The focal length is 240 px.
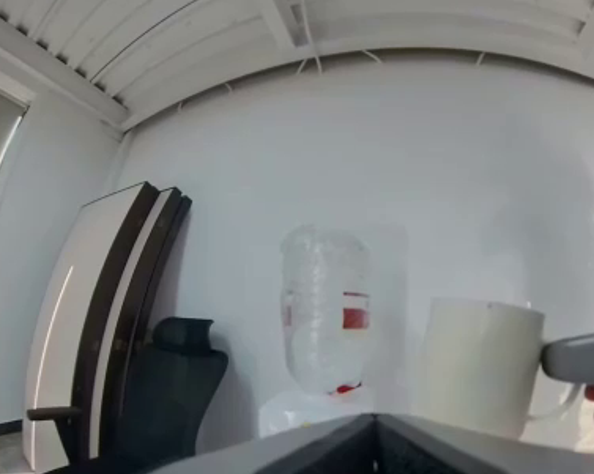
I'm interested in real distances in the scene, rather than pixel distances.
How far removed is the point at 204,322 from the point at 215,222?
58.0cm

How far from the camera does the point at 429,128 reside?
1117mm

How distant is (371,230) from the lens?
1.034 meters

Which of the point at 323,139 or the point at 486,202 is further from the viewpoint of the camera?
the point at 323,139

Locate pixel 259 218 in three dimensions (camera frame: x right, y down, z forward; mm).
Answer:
(-198, -100, 1307)

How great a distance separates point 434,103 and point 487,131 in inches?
13.30

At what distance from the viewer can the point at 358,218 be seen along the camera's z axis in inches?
42.55

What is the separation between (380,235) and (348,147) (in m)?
0.533

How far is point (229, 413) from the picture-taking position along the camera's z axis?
1026 millimetres

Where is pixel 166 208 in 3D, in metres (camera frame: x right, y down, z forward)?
(-0.738, -0.180, 1.371)

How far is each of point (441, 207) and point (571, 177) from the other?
2.524ft

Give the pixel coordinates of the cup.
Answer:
(481, 369)

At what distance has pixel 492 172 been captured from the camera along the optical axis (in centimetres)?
90.7

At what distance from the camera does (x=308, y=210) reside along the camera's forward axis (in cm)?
120.3

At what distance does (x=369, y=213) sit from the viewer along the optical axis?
3.504 ft

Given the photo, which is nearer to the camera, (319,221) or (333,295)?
(333,295)

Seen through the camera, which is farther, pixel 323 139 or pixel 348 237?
pixel 323 139

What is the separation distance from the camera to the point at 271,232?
1.244 m
